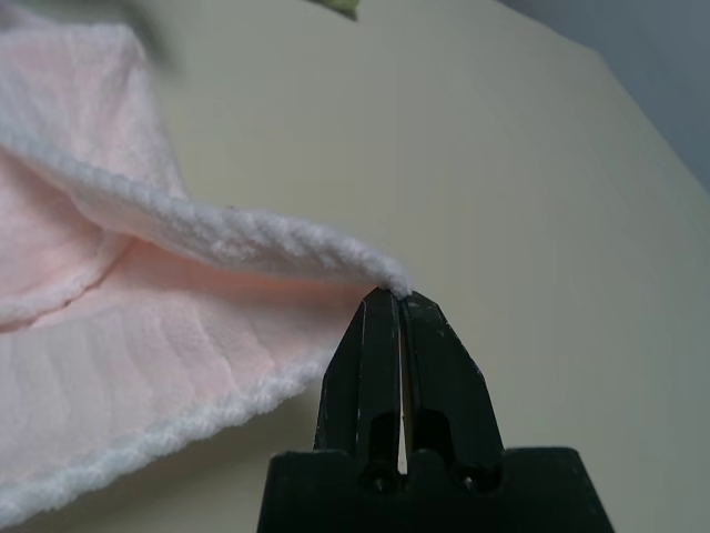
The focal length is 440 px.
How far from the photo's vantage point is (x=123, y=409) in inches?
6.20

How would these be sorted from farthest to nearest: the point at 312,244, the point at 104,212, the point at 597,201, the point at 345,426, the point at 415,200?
the point at 597,201 > the point at 415,200 > the point at 104,212 > the point at 312,244 > the point at 345,426

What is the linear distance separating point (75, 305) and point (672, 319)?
575 millimetres

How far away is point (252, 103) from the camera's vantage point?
1.028 feet

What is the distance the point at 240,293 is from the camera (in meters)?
0.17

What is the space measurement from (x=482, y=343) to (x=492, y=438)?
0.24 m

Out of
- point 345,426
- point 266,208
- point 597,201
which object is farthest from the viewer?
point 597,201

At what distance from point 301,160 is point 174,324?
0.559ft

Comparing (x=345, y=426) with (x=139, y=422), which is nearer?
(x=345, y=426)

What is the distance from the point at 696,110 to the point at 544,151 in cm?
67.1

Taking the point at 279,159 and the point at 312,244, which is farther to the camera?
the point at 279,159

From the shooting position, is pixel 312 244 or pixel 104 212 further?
pixel 104 212

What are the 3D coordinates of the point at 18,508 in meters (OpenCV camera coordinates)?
(-0.103, 0.074, 0.135)

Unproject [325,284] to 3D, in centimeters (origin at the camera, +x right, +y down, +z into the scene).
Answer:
(-0.8, 0.5, 15.2)

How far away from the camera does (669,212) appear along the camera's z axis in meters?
0.69

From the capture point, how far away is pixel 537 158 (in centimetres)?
52.8

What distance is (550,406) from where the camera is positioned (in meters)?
0.31

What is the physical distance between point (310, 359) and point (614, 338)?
362 mm

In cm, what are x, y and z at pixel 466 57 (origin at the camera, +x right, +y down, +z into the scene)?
(16.0, -28.5, 58.1)

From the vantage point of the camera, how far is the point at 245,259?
0.485 ft

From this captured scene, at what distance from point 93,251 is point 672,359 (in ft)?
1.71

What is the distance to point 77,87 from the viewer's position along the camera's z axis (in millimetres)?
212

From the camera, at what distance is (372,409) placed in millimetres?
82
